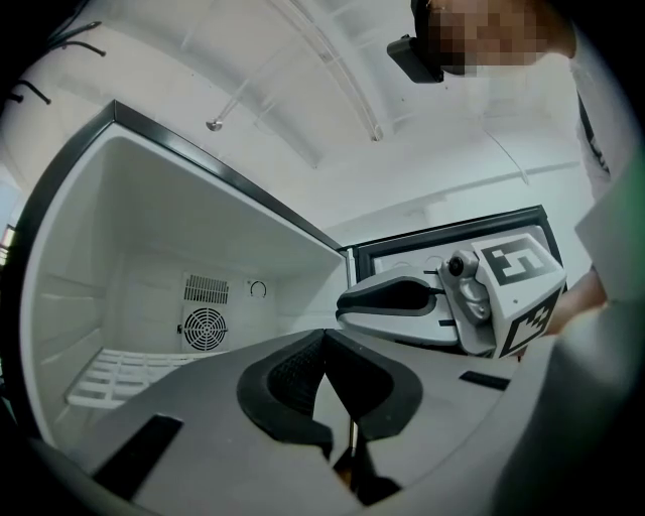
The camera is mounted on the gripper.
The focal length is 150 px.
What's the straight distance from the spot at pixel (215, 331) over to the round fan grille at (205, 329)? My estimate is 0.9in.
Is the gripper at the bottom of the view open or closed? It looks partly open.
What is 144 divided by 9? 144 divided by 9 is 16.
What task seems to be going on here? Someone seems to be using hand-held grippers at an open, empty fridge-like compartment.
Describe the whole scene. A wrist-level view looks into an open, white-lined compartment like a small fridge, with a white rack and vents inside. A person in light clothing, with a blurred face and something dark worn on the head, is at the right, near another gripper carrying black-and-white square markers. A pale ceiling with beams or pipes is overhead.
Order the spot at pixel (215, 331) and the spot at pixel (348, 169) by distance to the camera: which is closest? That would be the spot at pixel (215, 331).
